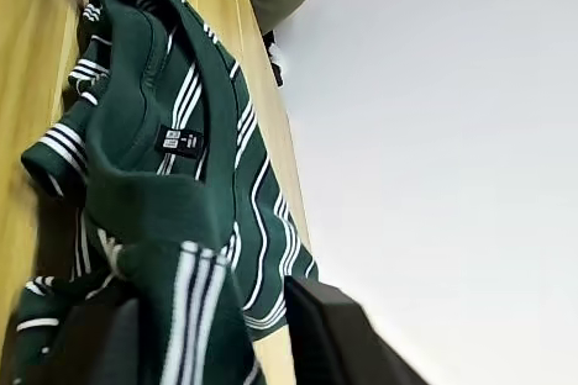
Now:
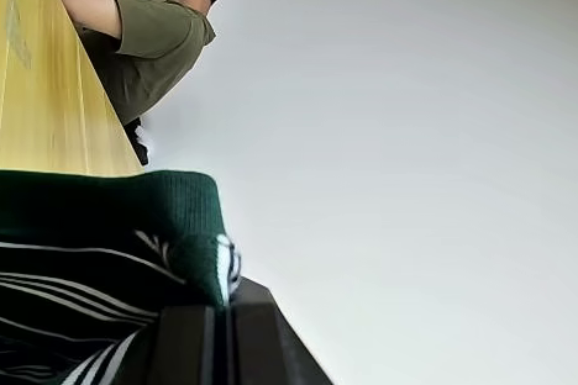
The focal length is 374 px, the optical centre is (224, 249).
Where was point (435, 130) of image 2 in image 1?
out of view
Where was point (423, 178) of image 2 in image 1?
out of view
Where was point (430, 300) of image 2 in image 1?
out of view
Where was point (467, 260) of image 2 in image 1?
out of view
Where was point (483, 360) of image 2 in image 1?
out of view
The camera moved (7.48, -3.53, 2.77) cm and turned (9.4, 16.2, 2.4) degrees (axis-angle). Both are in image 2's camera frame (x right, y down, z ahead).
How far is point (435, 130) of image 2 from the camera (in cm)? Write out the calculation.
Same point in image 1: out of view, so can't triangulate
Estimated depth ≈ 112.8 cm
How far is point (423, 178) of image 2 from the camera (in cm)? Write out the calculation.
Same point in image 1: out of view, so can't triangulate
Estimated depth ≈ 105.4 cm
